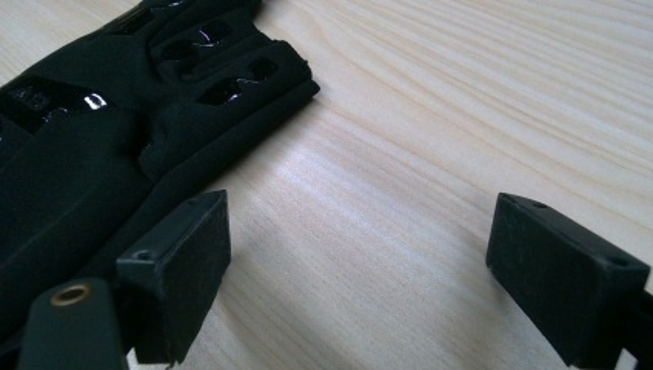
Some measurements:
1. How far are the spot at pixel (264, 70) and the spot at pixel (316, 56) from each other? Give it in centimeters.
About 3.2 centimeters
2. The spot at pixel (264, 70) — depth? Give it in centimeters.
About 12.8 centimeters
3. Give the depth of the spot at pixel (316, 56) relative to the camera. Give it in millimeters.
About 149 millimeters
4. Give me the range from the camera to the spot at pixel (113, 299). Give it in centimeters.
About 5.7 centimeters
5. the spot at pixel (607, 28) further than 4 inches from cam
Yes
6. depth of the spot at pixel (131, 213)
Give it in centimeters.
About 10.8 centimeters
